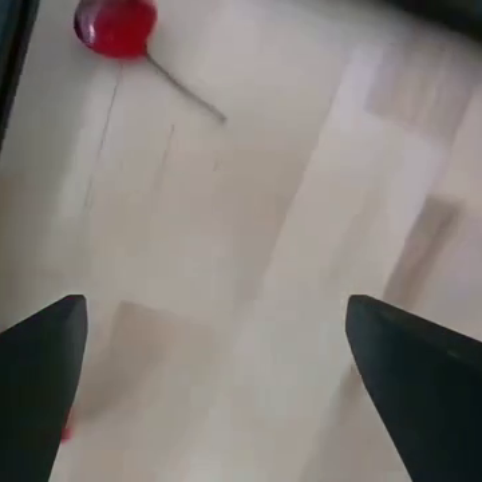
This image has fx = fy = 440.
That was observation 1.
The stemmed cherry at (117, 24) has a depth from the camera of 4.9 inches.
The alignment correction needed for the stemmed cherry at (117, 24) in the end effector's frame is 1.2 inches left and 2.7 inches up.
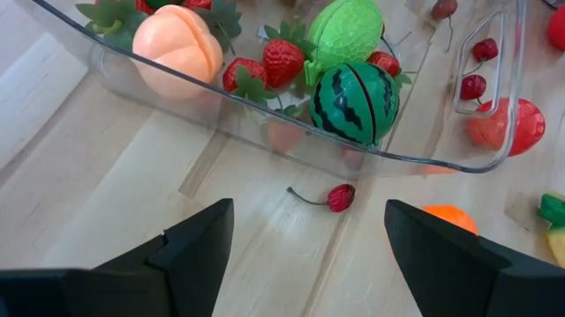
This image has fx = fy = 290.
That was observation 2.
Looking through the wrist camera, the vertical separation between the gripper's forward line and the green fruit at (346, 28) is 3.0 inches up.
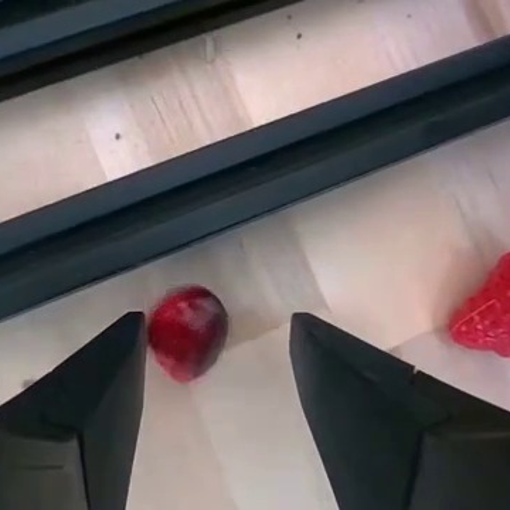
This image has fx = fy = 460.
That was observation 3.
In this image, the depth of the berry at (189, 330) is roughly 4.4 inches.
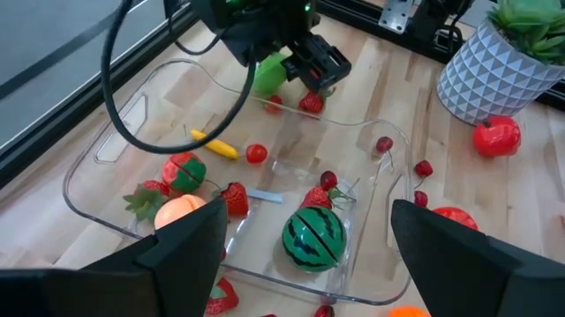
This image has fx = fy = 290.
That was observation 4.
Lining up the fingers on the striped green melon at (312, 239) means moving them 0.6 inches right and 3.7 inches down.
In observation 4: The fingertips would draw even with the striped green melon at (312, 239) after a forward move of 4.6 inches.
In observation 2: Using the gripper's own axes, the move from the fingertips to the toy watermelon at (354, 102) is 1.3 inches right, 1.2 inches up and 3.3 inches forward.
